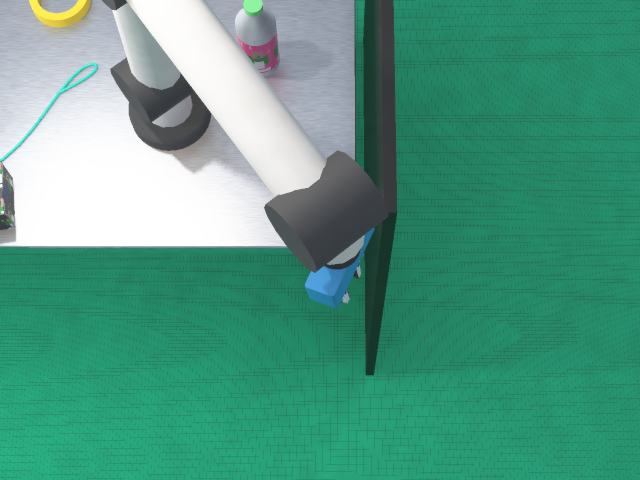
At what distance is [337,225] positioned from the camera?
1.34m

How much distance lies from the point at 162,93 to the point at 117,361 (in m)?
1.13

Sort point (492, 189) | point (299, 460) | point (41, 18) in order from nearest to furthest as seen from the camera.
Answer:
point (41, 18)
point (299, 460)
point (492, 189)

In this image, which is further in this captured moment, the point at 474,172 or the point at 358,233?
the point at 474,172

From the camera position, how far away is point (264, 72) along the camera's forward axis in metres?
1.92

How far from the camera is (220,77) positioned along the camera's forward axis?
136.0 cm

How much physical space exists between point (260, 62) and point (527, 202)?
3.775 ft

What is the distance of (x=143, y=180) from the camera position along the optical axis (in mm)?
1875

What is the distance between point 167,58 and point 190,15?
0.951ft

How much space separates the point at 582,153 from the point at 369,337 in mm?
871

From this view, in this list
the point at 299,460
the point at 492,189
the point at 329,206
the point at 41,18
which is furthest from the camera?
the point at 492,189

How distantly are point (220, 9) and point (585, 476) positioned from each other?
1.39 m

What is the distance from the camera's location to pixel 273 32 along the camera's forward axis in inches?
71.89

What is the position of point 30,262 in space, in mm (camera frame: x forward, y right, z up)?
(2799, -719, -56)

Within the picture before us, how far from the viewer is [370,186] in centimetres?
134.5

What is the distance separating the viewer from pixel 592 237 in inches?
110.22

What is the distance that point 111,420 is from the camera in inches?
104.95

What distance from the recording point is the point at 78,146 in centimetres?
189.8

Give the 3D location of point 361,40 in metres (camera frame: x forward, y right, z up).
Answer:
(2.991, 0.110, 0.529)

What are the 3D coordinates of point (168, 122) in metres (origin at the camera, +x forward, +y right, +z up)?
(1.852, -0.249, 0.193)

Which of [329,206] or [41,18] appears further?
[41,18]

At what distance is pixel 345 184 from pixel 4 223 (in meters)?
0.73

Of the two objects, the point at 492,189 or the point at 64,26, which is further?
the point at 492,189
